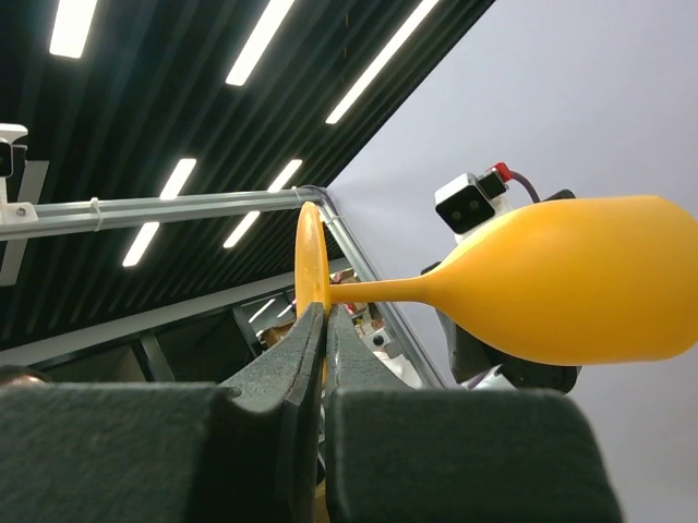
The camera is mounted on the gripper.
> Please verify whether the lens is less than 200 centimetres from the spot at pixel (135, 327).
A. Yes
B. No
B
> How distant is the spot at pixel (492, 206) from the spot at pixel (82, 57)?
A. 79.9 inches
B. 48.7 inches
A
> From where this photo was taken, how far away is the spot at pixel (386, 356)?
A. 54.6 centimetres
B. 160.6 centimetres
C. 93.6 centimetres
C
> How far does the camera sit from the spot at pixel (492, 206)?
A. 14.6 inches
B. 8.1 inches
A
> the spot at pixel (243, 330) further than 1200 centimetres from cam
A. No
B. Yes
A
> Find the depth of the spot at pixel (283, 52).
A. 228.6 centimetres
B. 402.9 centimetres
A
